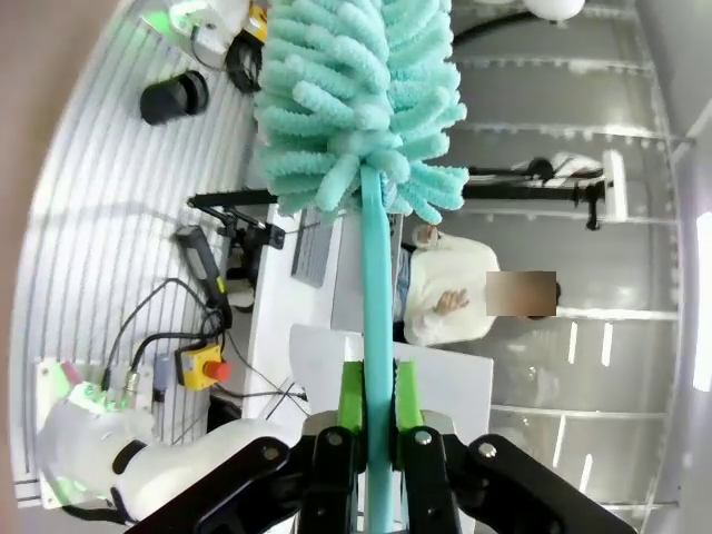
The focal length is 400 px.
Q: How far is the point at (616, 365) from where the picture was taken?
A: 7ft
Q: What's the camera depth reading for the point at (609, 95)?
A: 8ft
Q: Which one's further back, the point at (477, 280) or the point at (645, 162)?
A: the point at (645, 162)
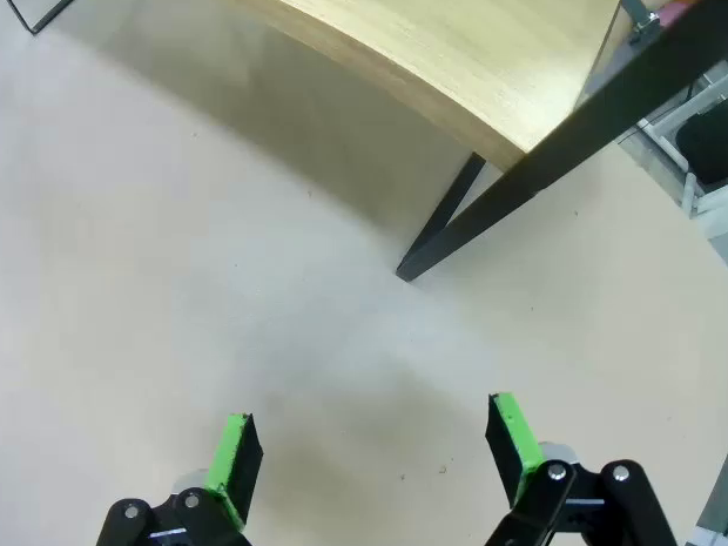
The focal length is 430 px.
Q: How far is the point at (331, 85) from where the picture was taken?
A: 1ft
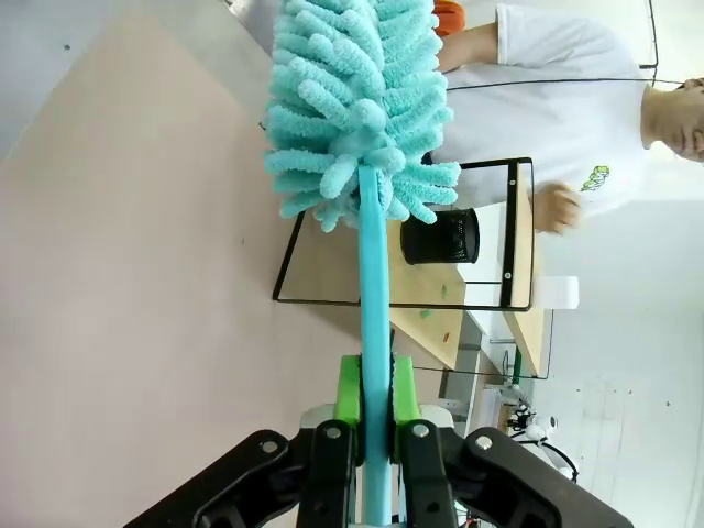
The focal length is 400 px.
Q: How far is the point at (303, 352) from where the picture was taken?
A: 2ft
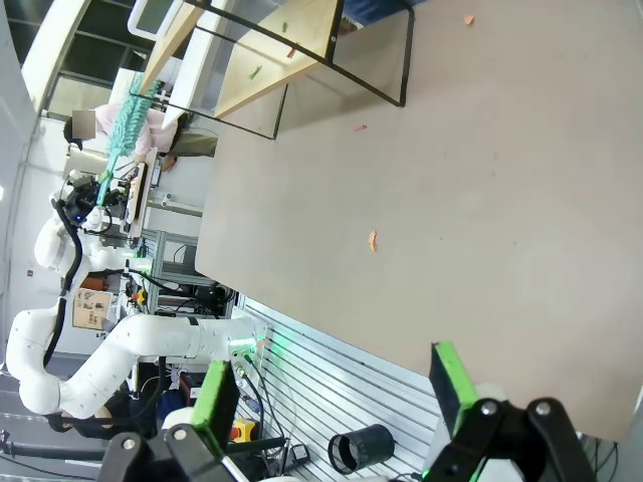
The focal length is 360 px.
Q: How far is the point at (27, 181) from where the picture was taken?
A: 14ft
